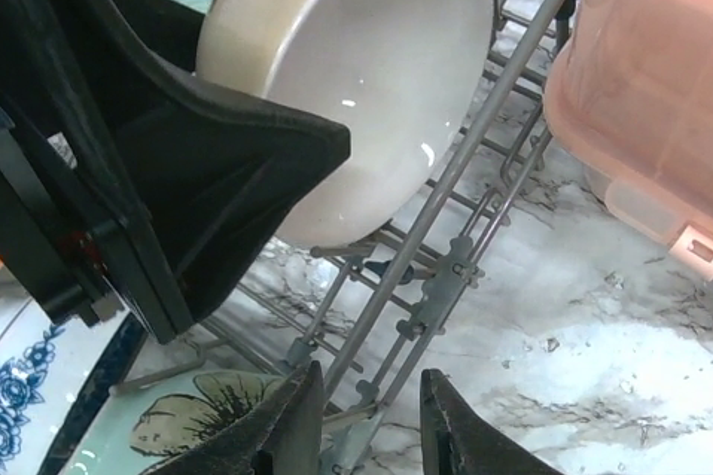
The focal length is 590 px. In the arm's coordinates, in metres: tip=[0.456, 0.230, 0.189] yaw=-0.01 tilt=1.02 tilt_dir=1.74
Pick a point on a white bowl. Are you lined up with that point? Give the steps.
White bowl: at (37, 368)
Spot straight below the gripper: (475, 379)
Offset right in the picture ≈ -0.157 m
Offset up in the picture ≈ 0.006 m
Picture right, in the arm's axes = (cos(yaw), sin(yaw)) = (cos(-0.01), sin(-0.01)) = (1.000, -0.010)
Picture up, in the arm's axes = (-sin(yaw), cos(yaw)) = (0.010, 1.000)
Move = offset right × picture right + offset up × picture up = -0.157 × (1.000, -0.010) + 0.006 × (0.010, 1.000) = (-0.157, 0.008) m
Goal = tip + move = (0.456, 0.230) + (-0.157, 0.008) = (0.299, 0.238) m
Distance to move = √((-0.157)² + 0.008²) = 0.157 m
Lined up (within 0.02 m)? 0.157 ≥ 0.02, so no
